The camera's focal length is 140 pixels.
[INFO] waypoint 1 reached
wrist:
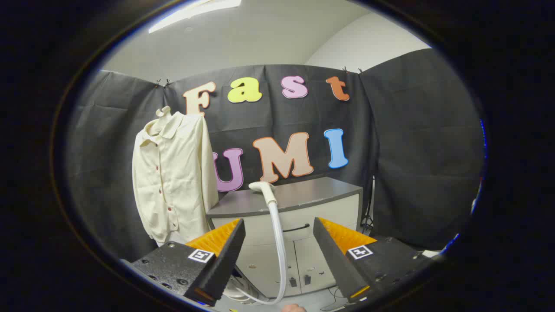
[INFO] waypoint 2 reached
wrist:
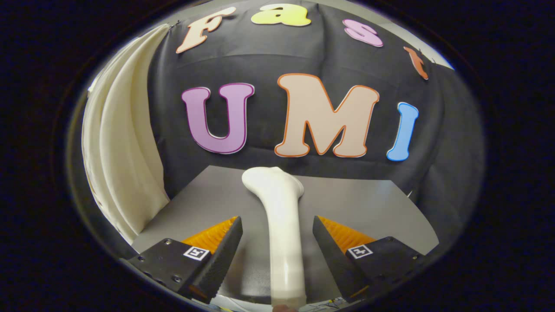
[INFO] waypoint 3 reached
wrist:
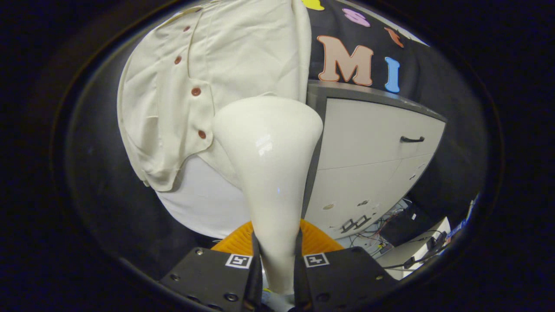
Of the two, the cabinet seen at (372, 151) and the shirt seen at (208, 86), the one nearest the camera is the shirt.
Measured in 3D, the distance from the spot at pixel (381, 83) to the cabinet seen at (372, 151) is 0.675 m.
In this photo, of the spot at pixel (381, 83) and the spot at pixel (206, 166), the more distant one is the spot at pixel (381, 83).
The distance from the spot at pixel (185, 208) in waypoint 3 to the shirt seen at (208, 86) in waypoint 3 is 0.292 m.
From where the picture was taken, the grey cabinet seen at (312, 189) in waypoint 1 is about 0.496 m away.
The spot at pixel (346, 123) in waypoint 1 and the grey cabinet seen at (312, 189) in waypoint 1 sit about 0.657 m from each other.
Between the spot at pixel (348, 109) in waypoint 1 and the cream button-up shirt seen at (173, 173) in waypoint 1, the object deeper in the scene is the spot at pixel (348, 109) in waypoint 1.
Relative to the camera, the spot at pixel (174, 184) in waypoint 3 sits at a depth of 0.214 m.
